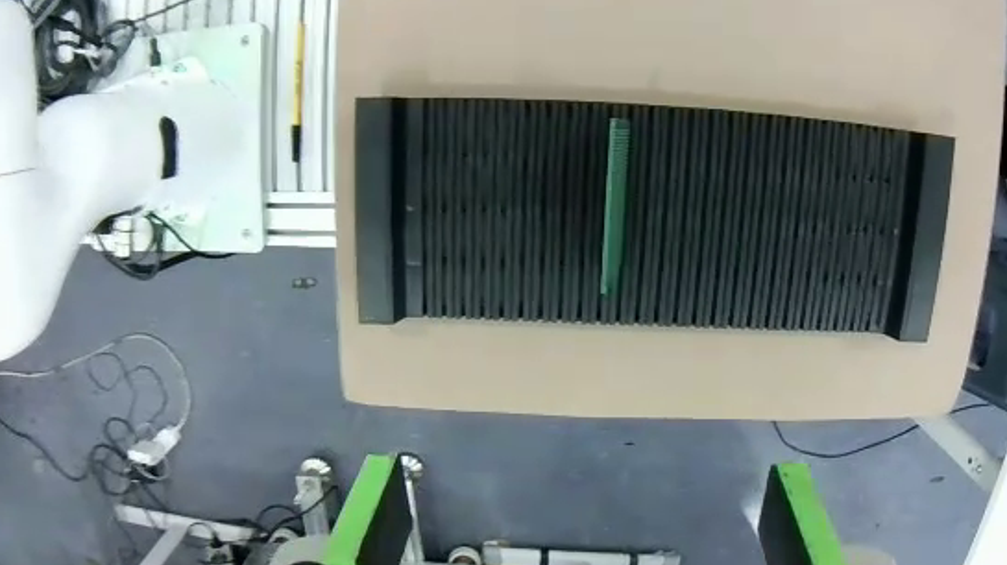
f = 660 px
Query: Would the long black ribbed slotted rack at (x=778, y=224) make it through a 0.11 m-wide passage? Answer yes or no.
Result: no
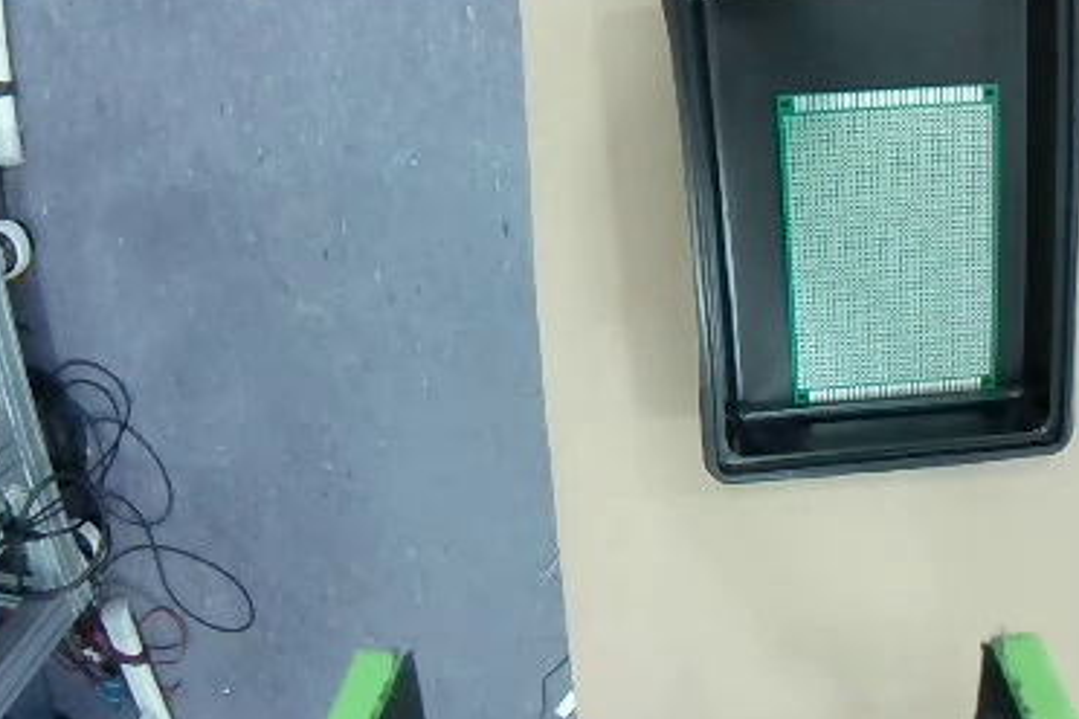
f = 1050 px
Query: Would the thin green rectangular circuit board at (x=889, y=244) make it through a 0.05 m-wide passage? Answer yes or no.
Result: no
